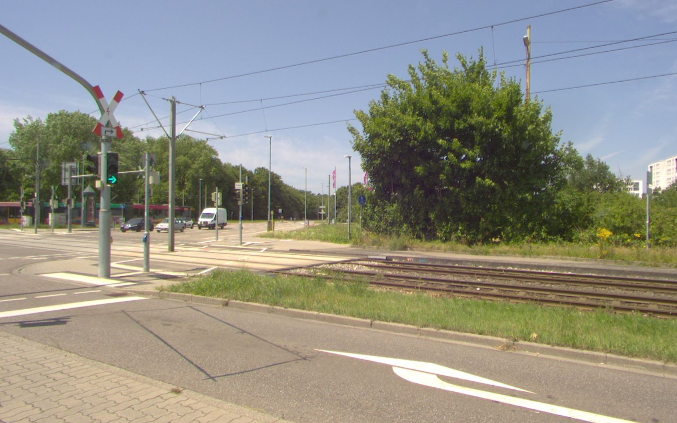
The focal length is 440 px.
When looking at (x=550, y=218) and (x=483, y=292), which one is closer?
(x=483, y=292)

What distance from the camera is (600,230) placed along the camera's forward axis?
65.8ft

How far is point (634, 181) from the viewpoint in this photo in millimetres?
64459

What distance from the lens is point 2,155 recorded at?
71.4m

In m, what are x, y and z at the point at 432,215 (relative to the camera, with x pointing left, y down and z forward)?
(-5.36, 0.21, 24.59)

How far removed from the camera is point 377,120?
2560 centimetres

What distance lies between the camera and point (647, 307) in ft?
29.4

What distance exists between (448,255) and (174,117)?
1471cm

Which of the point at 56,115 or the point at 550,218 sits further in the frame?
the point at 56,115

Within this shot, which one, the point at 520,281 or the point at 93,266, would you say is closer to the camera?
the point at 520,281

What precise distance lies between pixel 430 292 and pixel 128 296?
6595 mm

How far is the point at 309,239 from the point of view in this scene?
3051 centimetres

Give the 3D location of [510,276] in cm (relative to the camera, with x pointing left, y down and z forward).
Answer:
(-516, 187, 1282)

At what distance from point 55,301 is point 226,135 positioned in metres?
17.1

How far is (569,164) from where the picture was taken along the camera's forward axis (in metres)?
21.2

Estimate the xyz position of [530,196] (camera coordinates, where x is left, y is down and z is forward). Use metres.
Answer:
(-9.39, -0.68, 20.88)

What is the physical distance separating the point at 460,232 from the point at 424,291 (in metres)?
13.8

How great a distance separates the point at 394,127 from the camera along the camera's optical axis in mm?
24302

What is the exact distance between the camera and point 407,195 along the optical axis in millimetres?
25160

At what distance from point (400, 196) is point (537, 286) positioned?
48.7 feet

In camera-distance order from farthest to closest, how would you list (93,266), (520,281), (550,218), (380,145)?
(380,145)
(550,218)
(93,266)
(520,281)

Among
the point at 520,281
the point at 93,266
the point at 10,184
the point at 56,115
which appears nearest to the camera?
the point at 520,281

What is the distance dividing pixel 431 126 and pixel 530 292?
13.1 meters
